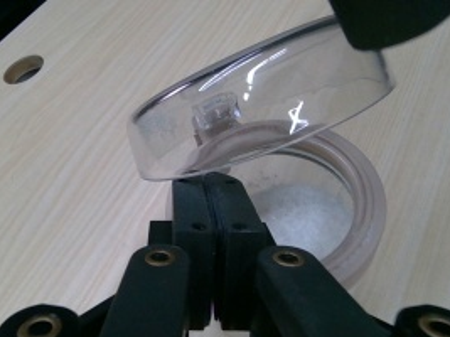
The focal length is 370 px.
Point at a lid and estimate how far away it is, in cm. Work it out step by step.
Location: (295, 83)
Endpoints: (234, 56), (275, 148)
Span in pixels = √((275 − 234)² + (148 − 56)²) = 101 px
Physical span ≈ 2.6 cm
Depth = focal length × physical span / span in pixels = 370 × 2.6 / 101 = 9.5 cm
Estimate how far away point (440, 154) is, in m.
0.23
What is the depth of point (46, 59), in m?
0.41
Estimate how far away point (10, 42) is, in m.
0.45
